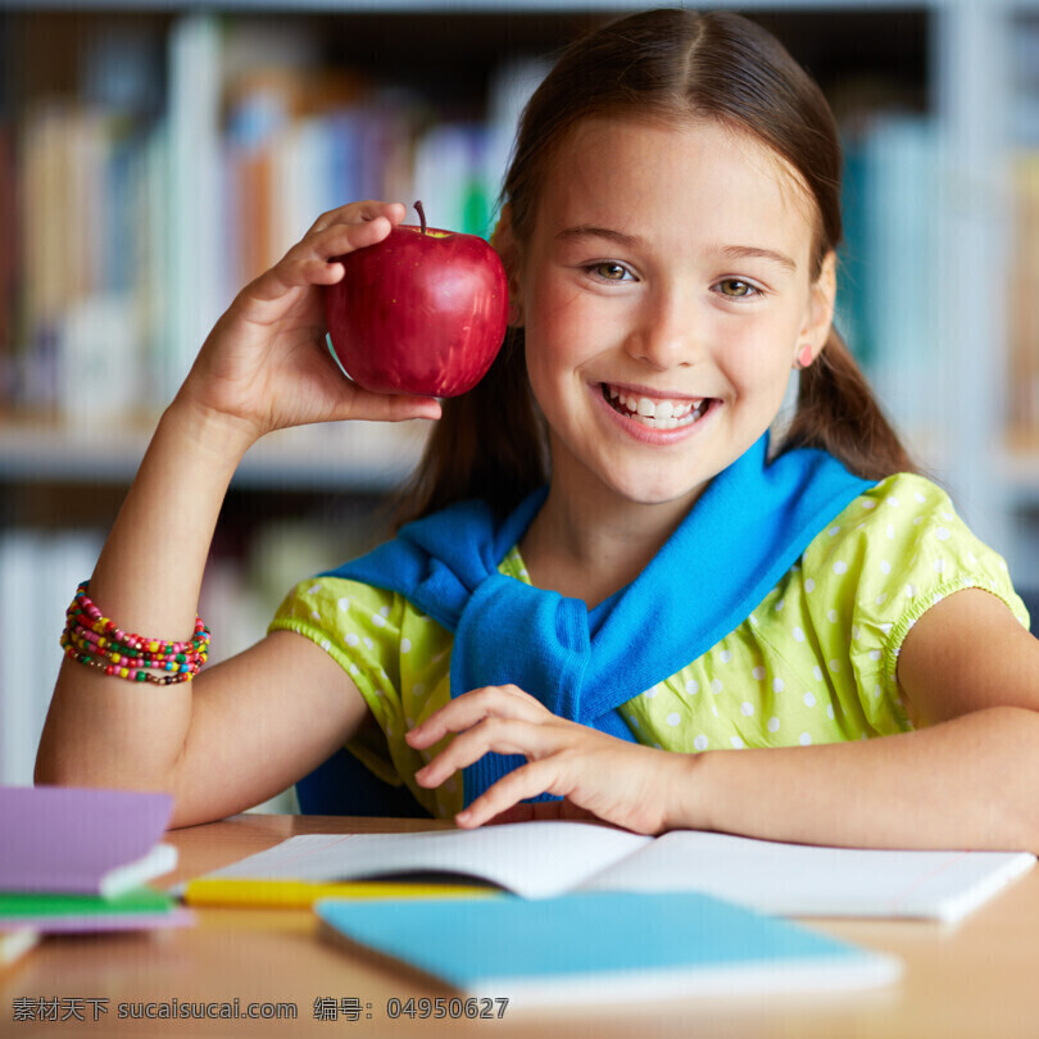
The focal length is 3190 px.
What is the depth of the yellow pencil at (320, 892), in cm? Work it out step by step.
Edge pixels: (183, 889), (489, 895)
Physical span parallel to the image plane ≈ 10.4 cm
Span in pixels = √((489 - 183)² + (895 - 889)²) = 306 px
Depth = focal length × physical span / span in pixels = 3190 × 10.4 / 306 = 108.4 cm
